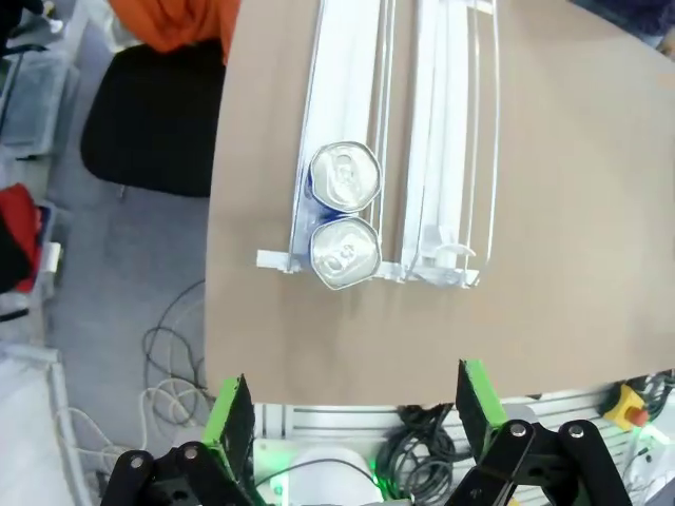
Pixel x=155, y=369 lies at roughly 127.0 cm from the camera.
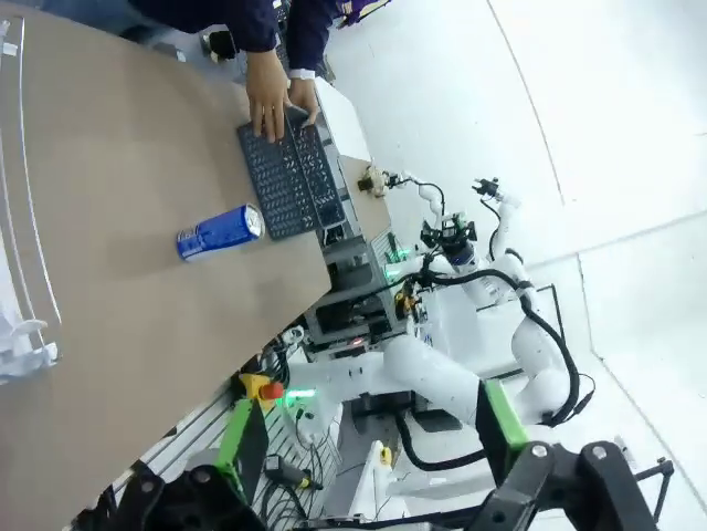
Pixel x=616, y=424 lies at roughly 291.0 cm from the camera.
